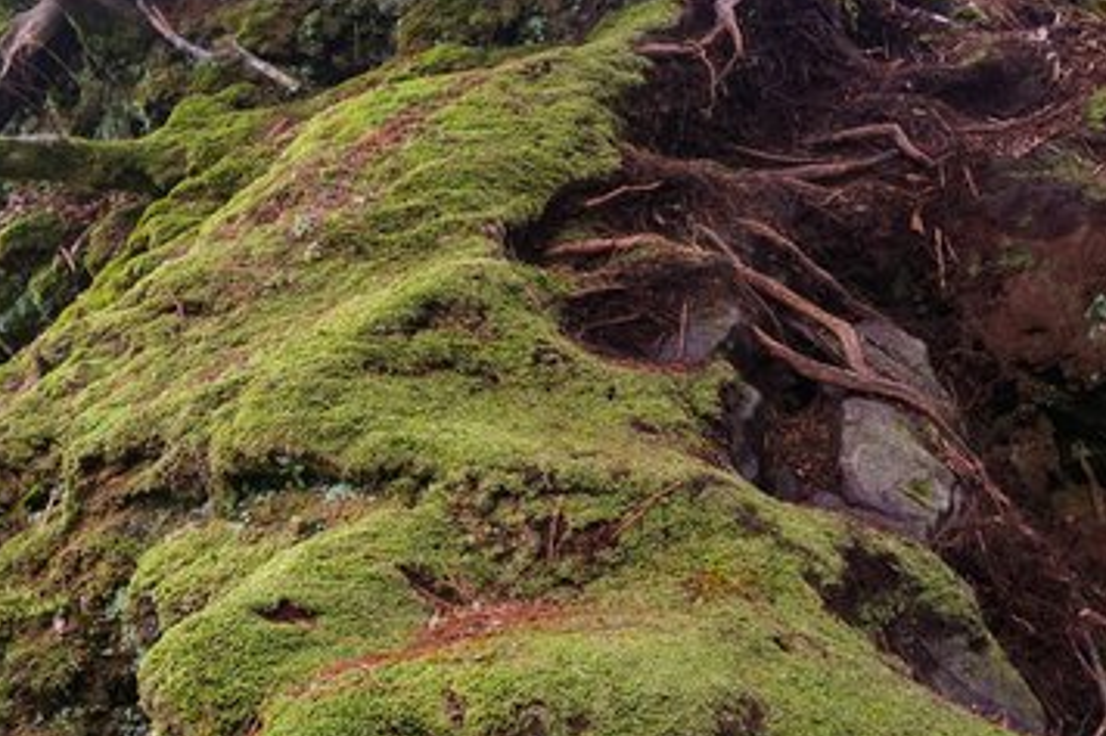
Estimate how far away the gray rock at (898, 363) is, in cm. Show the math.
Edges: (857, 323), (950, 407)
Physical size ≈ 38.4 cm
Size in the image = sqrt((950 - 857)^2 + (407 - 323)^2) = 125 px
Focal length ≈ 1210 px
Distance = focal length * physical size / size in the image = 1210 * 38.4 / 125 = 371.7 cm
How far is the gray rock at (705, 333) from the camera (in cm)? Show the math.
Edges: (726, 298), (674, 366)
Physical size ≈ 22.8 cm
Size in the image = sqrt((726 - 674)^2 + (366 - 298)^2) = 86 px
Distance = focal length * physical size / size in the image = 1210 * 22.8 / 86 = 320.8 cm
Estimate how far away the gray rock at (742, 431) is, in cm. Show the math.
Edges: (744, 381), (740, 477)
Physical size ≈ 23.5 cm
Size in the image = sqrt((744 - 740)^2 + (477 - 381)^2) = 96 px
Distance = focal length * physical size / size in the image = 1210 * 23.5 / 96 = 296.2 cm
